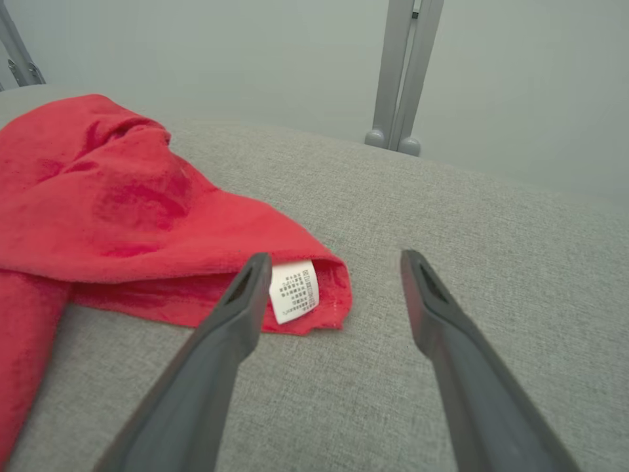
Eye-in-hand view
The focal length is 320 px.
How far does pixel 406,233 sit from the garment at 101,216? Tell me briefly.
approx 19.0 centimeters
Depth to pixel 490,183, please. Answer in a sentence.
I'd say 29.6 centimeters.
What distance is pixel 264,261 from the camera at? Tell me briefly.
Around 10.1 centimeters.
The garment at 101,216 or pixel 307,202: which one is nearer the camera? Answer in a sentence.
It's the garment at 101,216.
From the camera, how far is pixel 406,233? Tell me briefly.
23.0 centimeters.
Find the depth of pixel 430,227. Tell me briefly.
Roughly 23.7 centimeters.
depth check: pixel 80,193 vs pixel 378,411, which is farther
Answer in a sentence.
Pixel 80,193 is further away.
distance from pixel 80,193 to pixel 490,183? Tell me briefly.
Looks like 31.6 centimeters.
